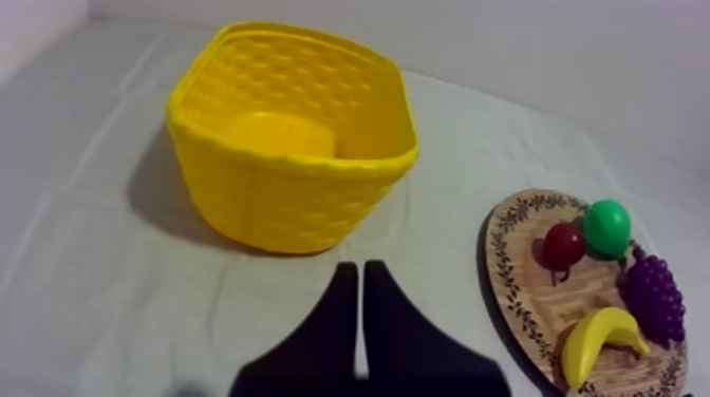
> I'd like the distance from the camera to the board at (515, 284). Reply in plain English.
Approximately 37.5 cm.
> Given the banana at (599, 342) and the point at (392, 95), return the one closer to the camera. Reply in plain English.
the banana at (599, 342)
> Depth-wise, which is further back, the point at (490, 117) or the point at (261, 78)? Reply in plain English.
the point at (490, 117)
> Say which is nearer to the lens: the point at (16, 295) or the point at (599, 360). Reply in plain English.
The point at (16, 295), I think.
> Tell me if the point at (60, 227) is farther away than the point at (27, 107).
No
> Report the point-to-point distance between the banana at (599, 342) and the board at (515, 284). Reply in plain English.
It comes to 10.5 cm.
